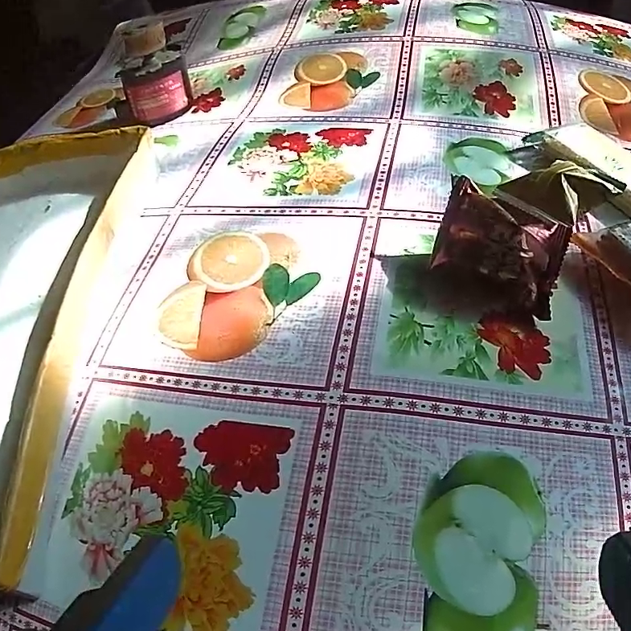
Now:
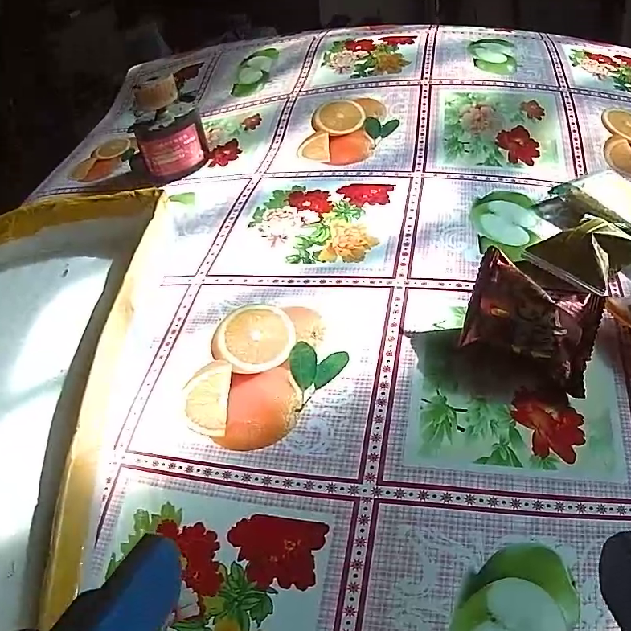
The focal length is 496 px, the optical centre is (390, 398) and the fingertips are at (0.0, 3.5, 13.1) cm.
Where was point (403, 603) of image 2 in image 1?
[368, 506]
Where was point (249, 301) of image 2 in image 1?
[226, 228]
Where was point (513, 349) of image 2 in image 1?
[481, 270]
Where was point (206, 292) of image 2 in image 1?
[184, 221]
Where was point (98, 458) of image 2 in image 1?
[71, 373]
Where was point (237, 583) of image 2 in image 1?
[201, 488]
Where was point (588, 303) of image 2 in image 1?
[556, 231]
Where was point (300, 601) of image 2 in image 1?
[263, 504]
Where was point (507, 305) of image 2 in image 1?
[476, 229]
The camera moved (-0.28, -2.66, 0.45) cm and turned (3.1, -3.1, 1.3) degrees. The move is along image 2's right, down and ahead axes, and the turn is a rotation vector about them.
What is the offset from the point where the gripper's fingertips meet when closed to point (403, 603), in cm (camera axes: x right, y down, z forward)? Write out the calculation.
Match in image 1: (368, 506)
Lens distortion: too large to triangulate
Estimated depth ≈ 17.3 cm
Right of the camera ≈ 0.5 cm
Down from the camera ≈ 7.6 cm
From the fingertips = (right, down, depth) - fingertips = (0.5, 7.6, 17.3) - (0.0, 3.5, 13.1) = (0.5, 4.1, 4.2) cm
Is that point where the fingertips would close? no
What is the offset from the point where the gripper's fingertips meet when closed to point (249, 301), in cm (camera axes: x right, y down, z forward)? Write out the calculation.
Match in image 1: (226, 228)
Lens distortion: too large to triangulate
Estimated depth ≈ 26.6 cm
Right of the camera ≈ -7.9 cm
Down from the camera ≈ -5.4 cm
From the fingertips = (right, down, depth) - fingertips = (-7.9, -5.4, 26.6) - (0.0, 3.5, 13.1) = (-7.9, -8.9, 13.5) cm
Is that point where the fingertips would close? no
